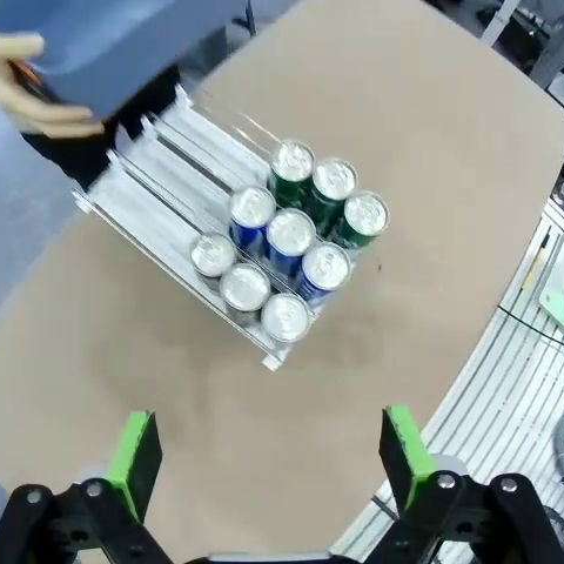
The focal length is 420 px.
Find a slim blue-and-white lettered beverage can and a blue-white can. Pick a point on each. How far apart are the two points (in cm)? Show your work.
Slim blue-and-white lettered beverage can: at (324, 269), depth ≈ 44.8 cm
Blue-white can: at (252, 205), depth ≈ 46.0 cm
Gap across the image ≈ 10.6 cm
Depth gap = 46.0 − 44.8 = 1.2 cm
Total distance = √(gap across the image² + depth gap²) = √(10.6² + 1.2²) = 10.7 cm
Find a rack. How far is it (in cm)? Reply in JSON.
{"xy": [163, 193], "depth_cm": 59.9}
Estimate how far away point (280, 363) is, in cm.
56.0
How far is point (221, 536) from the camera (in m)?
0.514
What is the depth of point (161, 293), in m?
0.578
